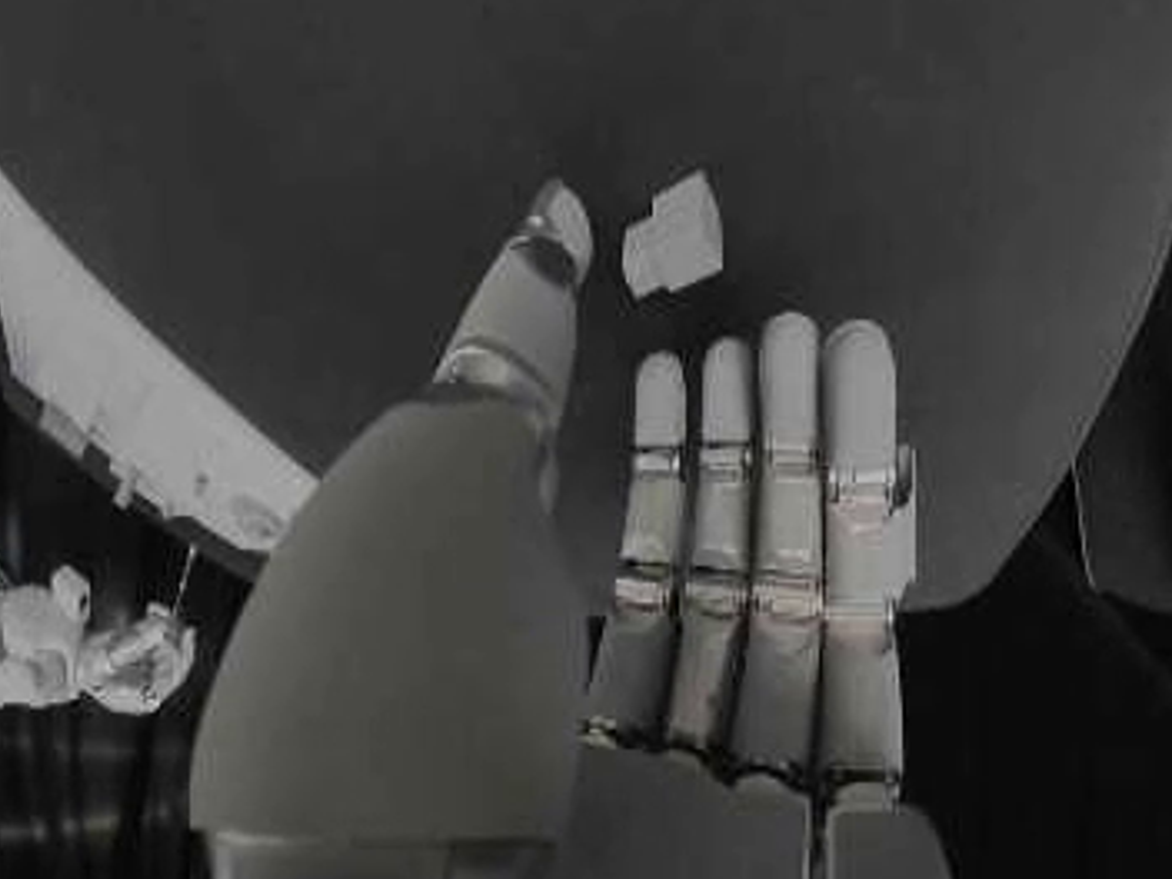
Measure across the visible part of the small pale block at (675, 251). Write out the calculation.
True span ≈ 2.4 cm
Edge pixels: (653, 201), (689, 283)
Span in pixels = √((689 − 653)² + (283 − 201)²) = 90 px
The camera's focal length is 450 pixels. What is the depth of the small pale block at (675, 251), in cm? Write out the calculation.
Depth = focal length × true span ÷ span in pixels = 450 × 2.4 ÷ 90 = 12.0 cm
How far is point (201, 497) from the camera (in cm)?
40.7
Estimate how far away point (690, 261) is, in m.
0.112
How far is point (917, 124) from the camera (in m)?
0.084
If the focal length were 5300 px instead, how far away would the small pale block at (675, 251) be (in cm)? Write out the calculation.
Depth = focal length × true span ÷ span in pixels = 5300 × 2.4 ÷ 90 = 141.3 cm
